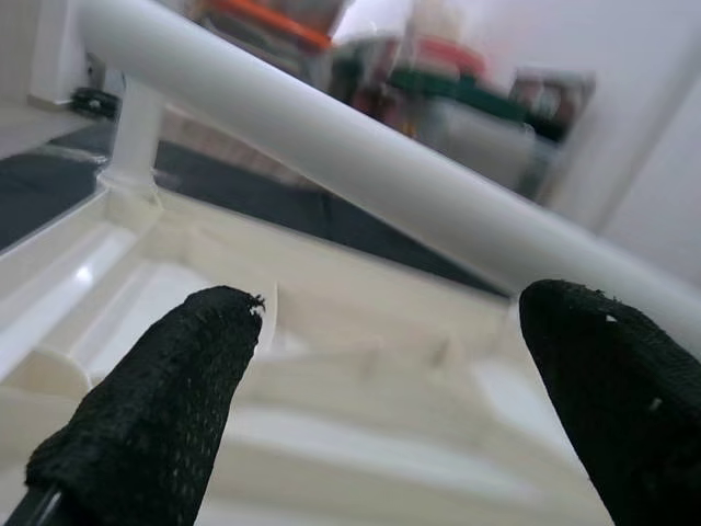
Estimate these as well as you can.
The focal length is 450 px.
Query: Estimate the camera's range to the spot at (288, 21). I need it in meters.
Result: Roughly 0.963 metres.
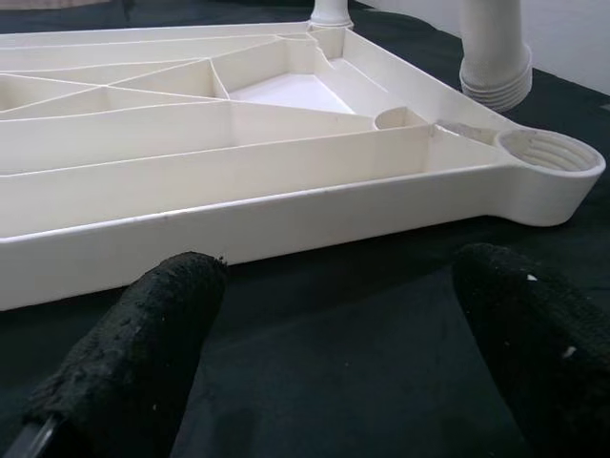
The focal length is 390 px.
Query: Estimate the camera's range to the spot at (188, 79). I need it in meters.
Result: Roughly 0.268 metres.
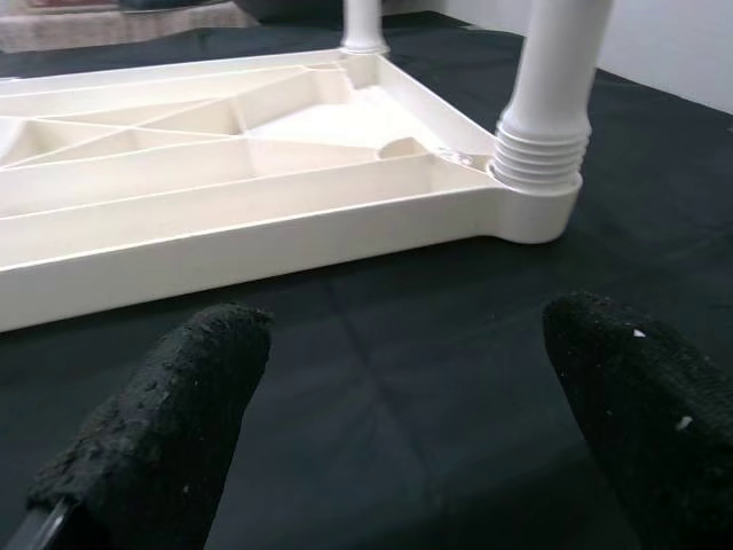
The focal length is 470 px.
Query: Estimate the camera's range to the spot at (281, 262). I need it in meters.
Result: Roughly 0.232 metres.
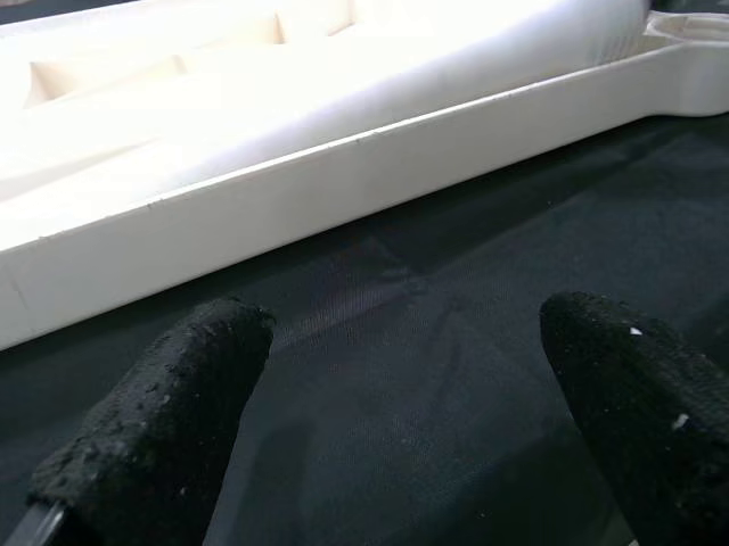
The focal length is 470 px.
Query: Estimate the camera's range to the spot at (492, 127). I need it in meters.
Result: Roughly 0.191 metres.
